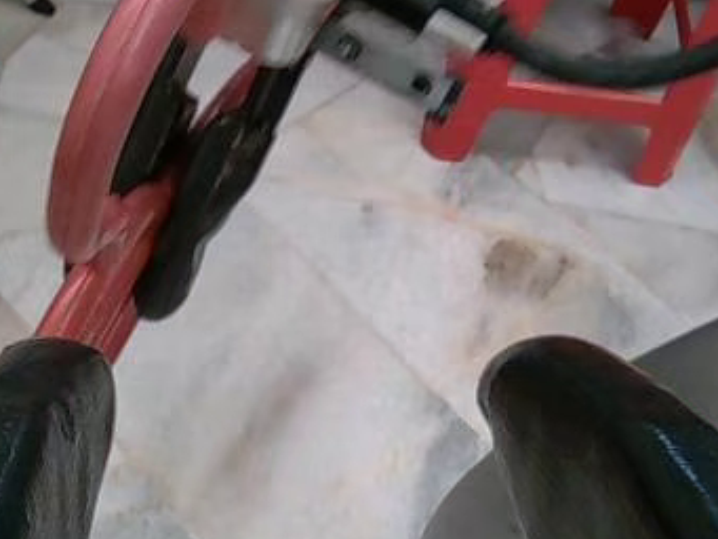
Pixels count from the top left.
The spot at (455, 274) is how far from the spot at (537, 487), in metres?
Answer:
roughly 0.984 m
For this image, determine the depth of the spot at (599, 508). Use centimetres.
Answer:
roughly 7.9 cm
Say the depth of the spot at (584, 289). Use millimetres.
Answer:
roughly 1091 mm
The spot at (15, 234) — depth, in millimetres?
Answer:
roughly 1012 mm
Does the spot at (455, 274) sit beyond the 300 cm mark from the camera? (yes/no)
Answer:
no
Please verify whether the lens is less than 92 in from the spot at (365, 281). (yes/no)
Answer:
yes
